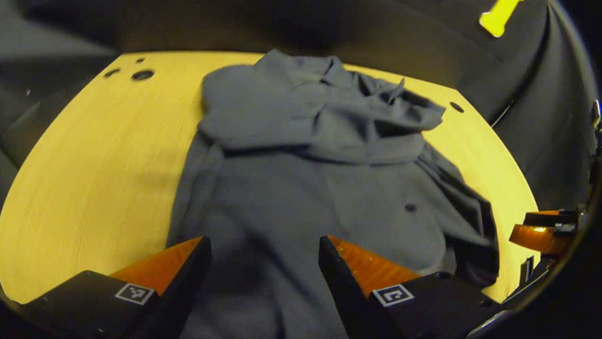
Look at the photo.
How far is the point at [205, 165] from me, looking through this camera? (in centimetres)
25.5 cm
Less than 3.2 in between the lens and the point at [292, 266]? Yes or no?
No
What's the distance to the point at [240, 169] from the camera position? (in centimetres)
26.7 cm
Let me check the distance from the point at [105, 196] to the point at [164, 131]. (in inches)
5.5 in
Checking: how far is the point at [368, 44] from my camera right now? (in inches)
17.8 in
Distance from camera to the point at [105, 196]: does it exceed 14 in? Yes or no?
No
